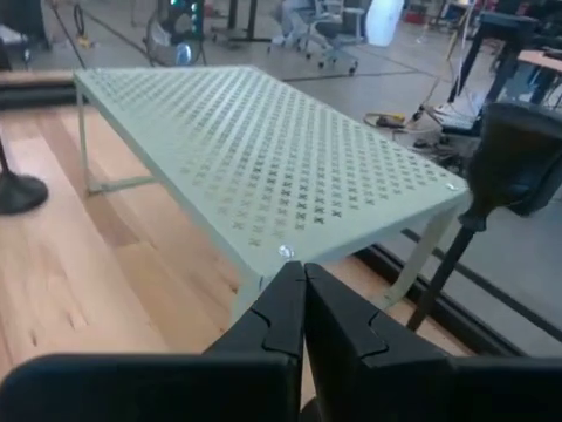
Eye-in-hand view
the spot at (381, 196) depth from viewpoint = 10.5 inches
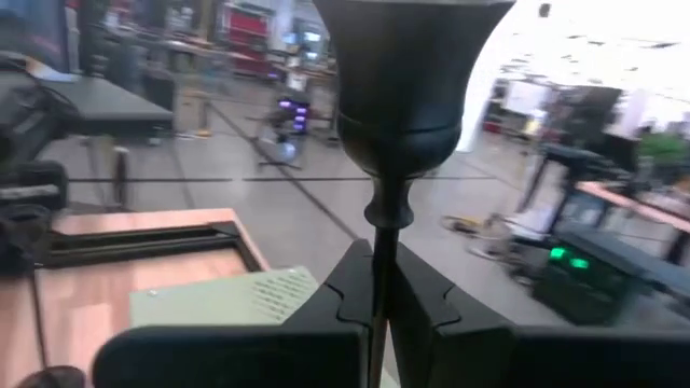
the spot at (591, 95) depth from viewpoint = 107.8 inches
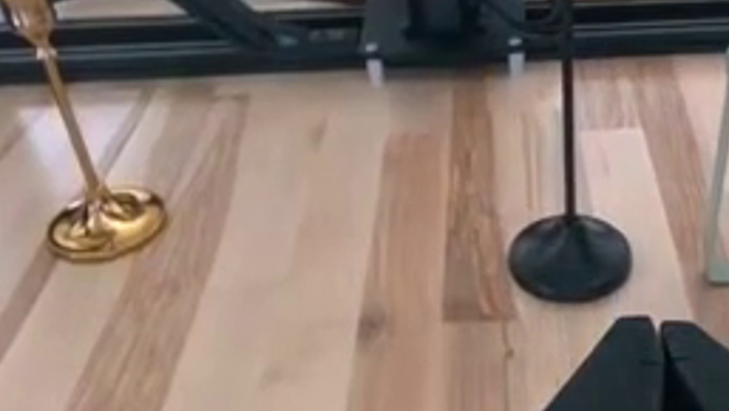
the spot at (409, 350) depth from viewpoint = 18.5 inches
